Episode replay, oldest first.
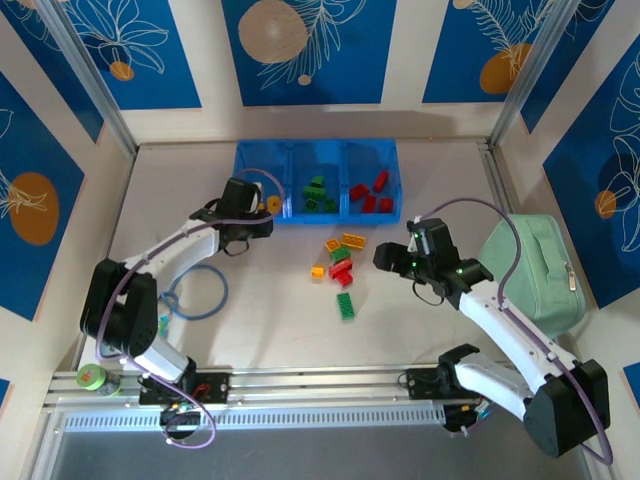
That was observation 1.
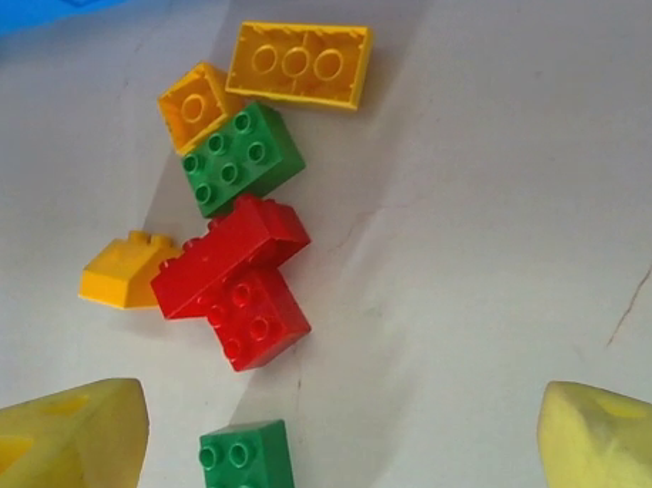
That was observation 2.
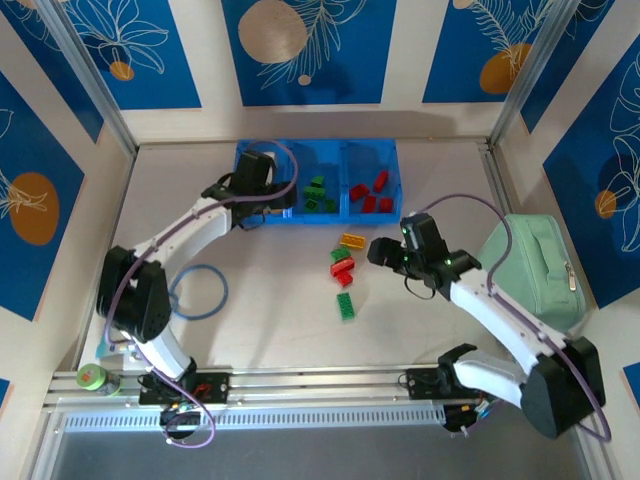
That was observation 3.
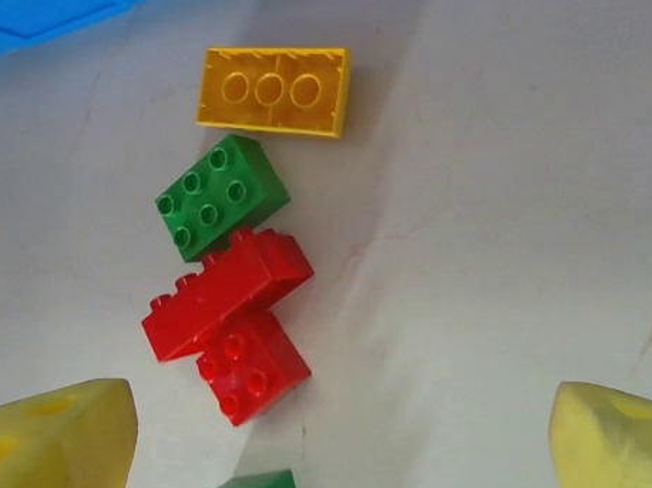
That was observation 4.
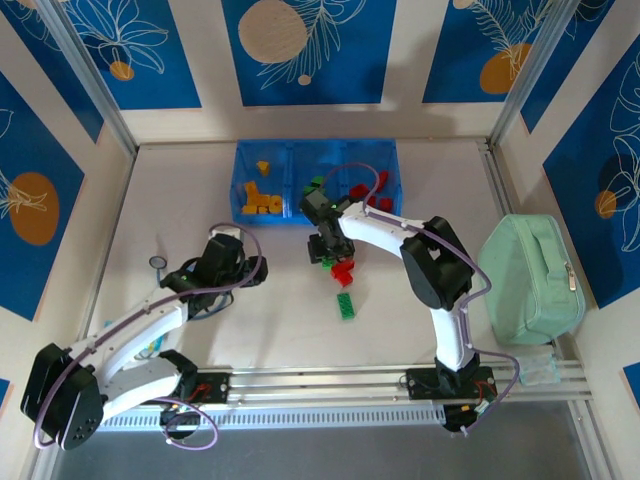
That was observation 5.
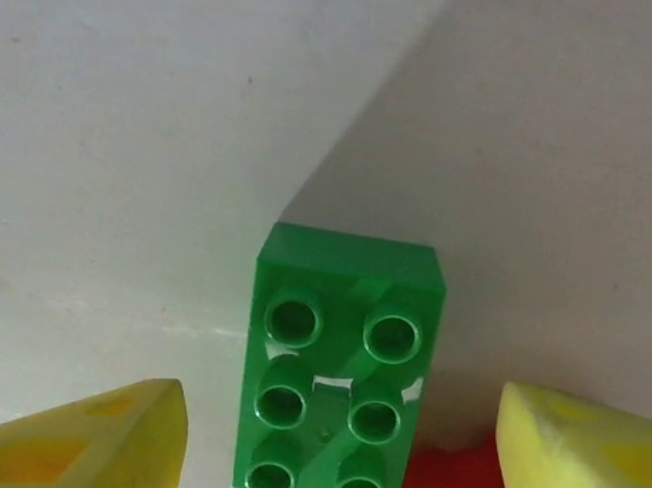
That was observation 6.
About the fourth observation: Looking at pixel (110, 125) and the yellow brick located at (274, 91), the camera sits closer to the yellow brick located at (274, 91).
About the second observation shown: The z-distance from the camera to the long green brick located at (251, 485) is 23 cm.
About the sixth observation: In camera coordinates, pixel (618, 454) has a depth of 7 cm.
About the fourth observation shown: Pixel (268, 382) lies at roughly 21 cm from the camera.
